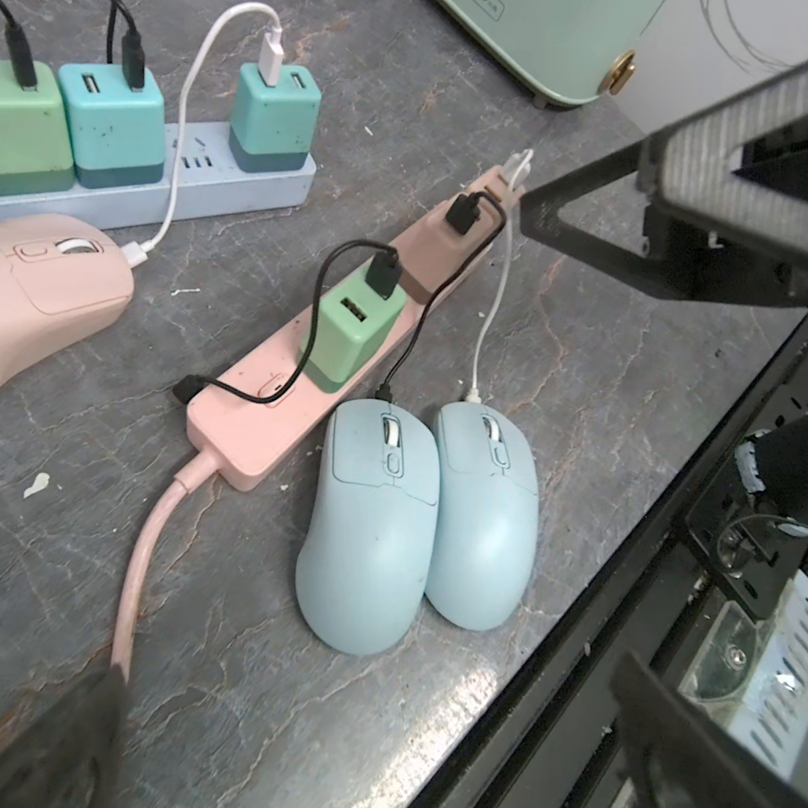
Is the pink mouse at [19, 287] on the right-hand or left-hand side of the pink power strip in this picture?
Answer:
Left
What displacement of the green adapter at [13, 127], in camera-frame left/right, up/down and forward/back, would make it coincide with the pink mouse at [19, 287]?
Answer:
0.001m to the right, 0.062m down, 0.001m forward
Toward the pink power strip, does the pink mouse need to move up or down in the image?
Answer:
Down
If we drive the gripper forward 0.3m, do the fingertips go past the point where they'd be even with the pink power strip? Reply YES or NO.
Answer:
YES
